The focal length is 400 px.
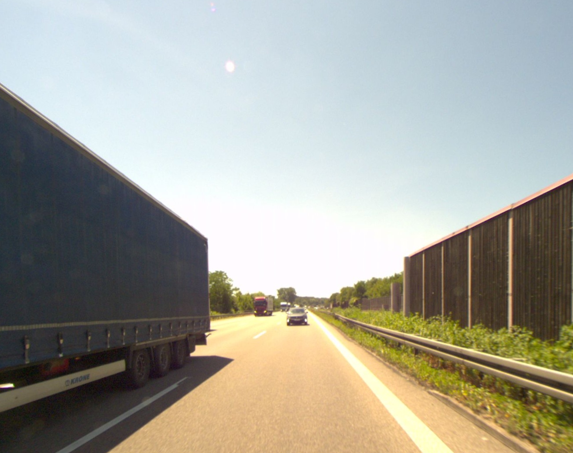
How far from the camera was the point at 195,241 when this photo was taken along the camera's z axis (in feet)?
40.7

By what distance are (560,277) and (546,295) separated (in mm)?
463

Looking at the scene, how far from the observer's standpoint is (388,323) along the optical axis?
14.4 m

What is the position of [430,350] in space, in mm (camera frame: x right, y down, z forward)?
(3005, 2540, 7792)

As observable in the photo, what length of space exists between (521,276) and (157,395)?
24.5ft

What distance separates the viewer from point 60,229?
5671 millimetres

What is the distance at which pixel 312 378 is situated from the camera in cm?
882

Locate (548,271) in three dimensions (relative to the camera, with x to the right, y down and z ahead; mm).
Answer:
(4504, 754, 6638)

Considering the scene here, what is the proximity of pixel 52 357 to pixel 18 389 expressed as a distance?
0.81 meters

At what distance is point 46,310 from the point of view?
5.07m

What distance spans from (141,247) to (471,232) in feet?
25.3

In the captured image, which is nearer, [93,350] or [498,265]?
[93,350]

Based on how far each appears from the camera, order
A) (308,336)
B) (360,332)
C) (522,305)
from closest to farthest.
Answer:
1. (522,305)
2. (360,332)
3. (308,336)

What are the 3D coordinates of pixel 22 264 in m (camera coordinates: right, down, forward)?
(-3.10, 0.47, 4.84)

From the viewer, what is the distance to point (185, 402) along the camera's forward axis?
22.0 feet

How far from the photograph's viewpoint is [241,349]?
15.3m

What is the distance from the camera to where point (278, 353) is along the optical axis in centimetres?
1383

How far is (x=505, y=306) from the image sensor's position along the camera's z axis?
7972 mm

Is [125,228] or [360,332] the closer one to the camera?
[125,228]

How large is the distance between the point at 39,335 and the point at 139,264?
3.38m

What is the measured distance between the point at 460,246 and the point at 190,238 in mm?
7571

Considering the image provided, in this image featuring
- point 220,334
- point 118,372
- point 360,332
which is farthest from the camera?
point 220,334
